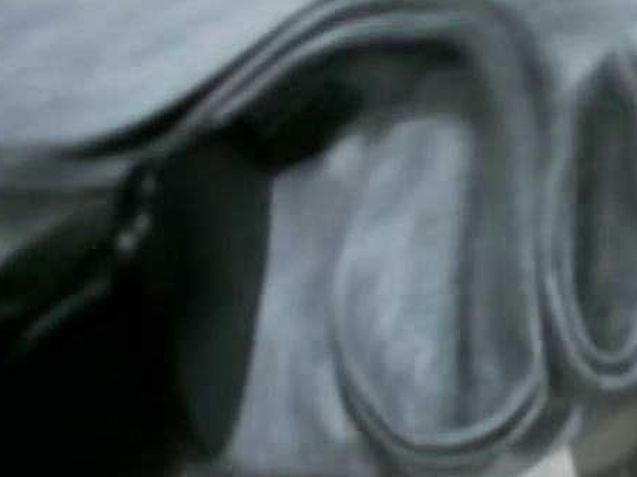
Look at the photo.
Question: Please tell me the depth of pixel (234, 50) as seen from the camera. Measure in cm. Just the number.
Answer: 11.9

Question: At what distance from the camera does pixel (52, 195) appear? Measure in cm. Just the number.
Answer: 12.4

Question: For this image, determine the depth of pixel (384, 43). Measure in cm. Just the number.
Answer: 11.6

Question: Distance from pixel (251, 81) to pixel (91, 97)? Measure in cm. Just the number.
Answer: 2.3

